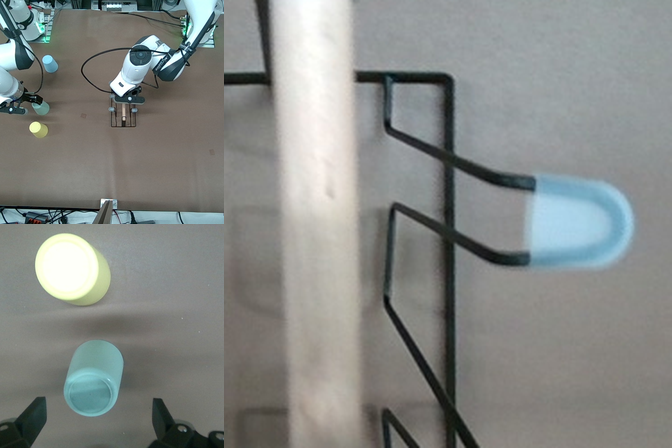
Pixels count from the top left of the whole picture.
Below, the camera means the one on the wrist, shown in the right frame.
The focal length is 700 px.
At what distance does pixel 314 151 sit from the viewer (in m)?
0.13

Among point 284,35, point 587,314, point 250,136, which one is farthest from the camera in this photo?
point 587,314

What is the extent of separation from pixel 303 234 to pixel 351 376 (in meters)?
0.03

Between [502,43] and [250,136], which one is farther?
[502,43]

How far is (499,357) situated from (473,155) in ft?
0.31

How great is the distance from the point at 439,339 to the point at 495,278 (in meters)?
0.04

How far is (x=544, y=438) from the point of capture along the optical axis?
1.089 feet

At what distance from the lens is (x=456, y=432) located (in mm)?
320

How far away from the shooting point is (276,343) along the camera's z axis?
0.30m

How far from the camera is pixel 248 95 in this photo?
286mm

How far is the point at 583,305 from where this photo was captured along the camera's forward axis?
1.084 ft

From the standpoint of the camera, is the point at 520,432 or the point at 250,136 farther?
the point at 520,432

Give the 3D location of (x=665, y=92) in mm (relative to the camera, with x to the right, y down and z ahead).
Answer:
(97, -59, 329)

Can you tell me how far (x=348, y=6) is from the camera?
0.427 feet

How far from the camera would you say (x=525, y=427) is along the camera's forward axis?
0.33m

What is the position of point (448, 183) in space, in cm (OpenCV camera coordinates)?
(0.0, -1.7, 31.0)

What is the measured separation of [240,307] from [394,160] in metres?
0.09
